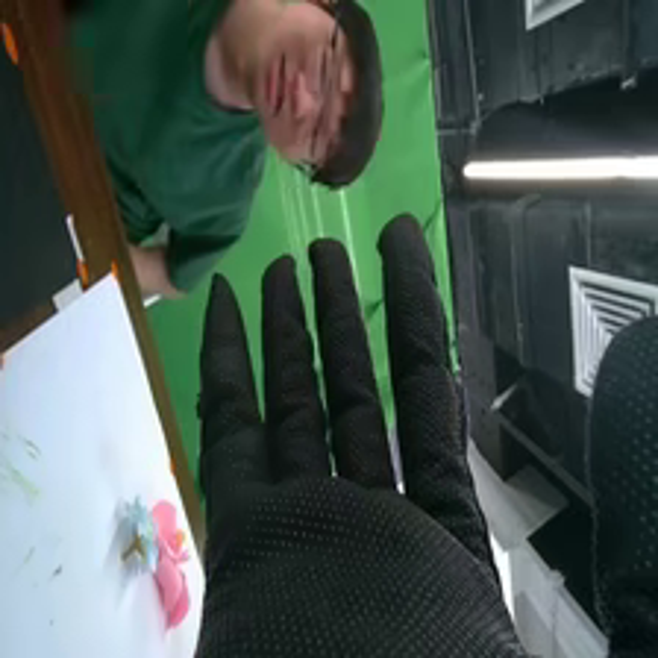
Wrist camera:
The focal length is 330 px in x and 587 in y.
**Depth-wise, which is further back, the pale blue flower at column 136, row 536 or the pink flower at column 171, row 565?**
the pink flower

**i need the depth for the spot at pixel column 609, row 248**
approximately 1.73 m

**Check whether the spot at pixel column 503, row 456 lies at a greater depth than the spot at pixel column 633, row 201. Return a boolean.**
true

**I want to know how far the spot at pixel column 609, row 251 is from the camera.**
approximately 1.73 m

**How far from the camera would you say the spot at pixel column 163, row 574 is?**
approximately 0.33 m

**What's the range from the camera to the spot at pixel column 304, row 195?**
approximately 1.45 m

